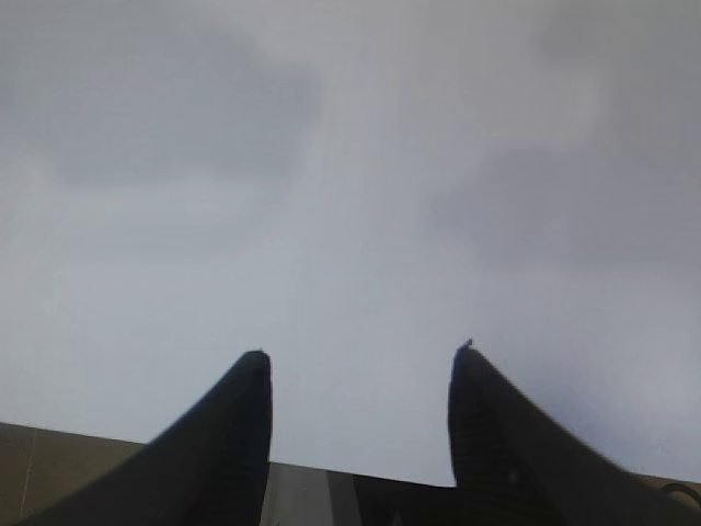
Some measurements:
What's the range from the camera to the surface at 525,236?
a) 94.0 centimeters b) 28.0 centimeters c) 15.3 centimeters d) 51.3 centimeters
b
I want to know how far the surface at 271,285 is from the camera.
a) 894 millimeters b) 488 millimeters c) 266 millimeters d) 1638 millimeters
c
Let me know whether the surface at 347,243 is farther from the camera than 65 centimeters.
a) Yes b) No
b
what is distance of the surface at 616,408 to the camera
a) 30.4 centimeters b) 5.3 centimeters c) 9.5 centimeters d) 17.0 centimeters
a
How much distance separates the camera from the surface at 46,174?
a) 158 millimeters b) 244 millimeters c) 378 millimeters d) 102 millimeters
b
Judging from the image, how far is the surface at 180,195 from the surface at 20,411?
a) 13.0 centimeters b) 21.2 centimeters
a
